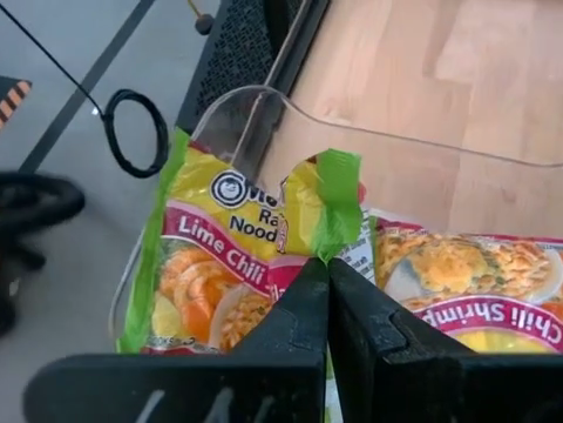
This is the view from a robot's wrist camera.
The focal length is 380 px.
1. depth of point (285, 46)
35.8 centimetres
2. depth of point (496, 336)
18.2 centimetres
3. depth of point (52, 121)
154.2 centimetres
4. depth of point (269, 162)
32.2 centimetres
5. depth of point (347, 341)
7.9 centimetres
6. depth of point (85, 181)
139.5 centimetres
